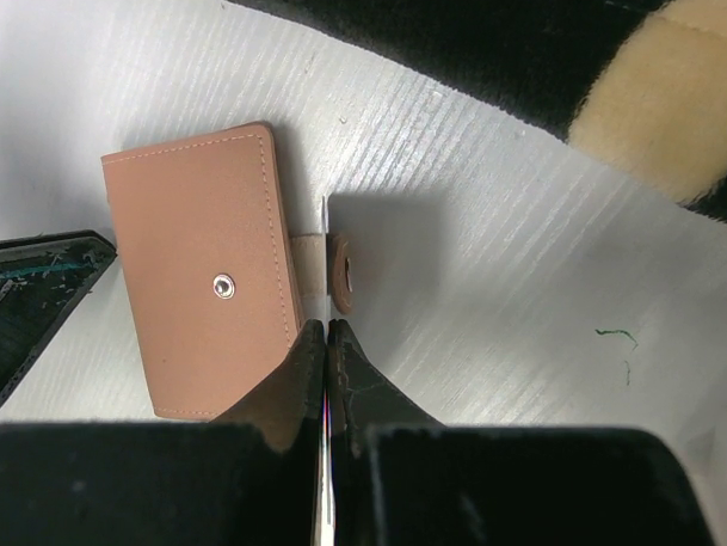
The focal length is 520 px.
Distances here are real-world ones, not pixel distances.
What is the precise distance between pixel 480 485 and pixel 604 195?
127 millimetres

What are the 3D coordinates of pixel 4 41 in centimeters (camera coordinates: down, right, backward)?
(-10.1, -15.6, -21.2)

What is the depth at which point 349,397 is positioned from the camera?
0.288 ft

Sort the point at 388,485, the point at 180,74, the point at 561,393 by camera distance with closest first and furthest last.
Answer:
the point at 388,485 < the point at 561,393 < the point at 180,74

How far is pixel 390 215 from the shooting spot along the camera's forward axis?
16.5cm

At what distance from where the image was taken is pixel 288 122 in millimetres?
171

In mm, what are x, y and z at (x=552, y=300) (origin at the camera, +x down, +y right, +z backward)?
(8, 54, -153)

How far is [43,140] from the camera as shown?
217 mm

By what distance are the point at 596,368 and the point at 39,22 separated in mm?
243

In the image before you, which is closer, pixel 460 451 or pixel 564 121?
pixel 460 451

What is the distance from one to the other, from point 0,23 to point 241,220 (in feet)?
0.50

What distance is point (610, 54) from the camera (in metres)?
0.11

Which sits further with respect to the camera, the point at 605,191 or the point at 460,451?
the point at 605,191

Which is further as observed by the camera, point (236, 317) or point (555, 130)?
point (236, 317)

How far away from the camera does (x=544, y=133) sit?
0.469ft

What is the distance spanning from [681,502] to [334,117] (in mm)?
149

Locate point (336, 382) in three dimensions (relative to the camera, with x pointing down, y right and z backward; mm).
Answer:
(20, -5, -96)

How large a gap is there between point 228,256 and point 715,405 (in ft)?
0.49

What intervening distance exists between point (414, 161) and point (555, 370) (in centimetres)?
7.5

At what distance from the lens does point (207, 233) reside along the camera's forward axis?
0.573 feet

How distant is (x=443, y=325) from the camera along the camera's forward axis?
0.548 feet

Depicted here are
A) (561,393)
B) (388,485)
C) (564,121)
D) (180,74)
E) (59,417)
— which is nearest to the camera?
(388,485)

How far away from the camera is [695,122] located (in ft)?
0.37
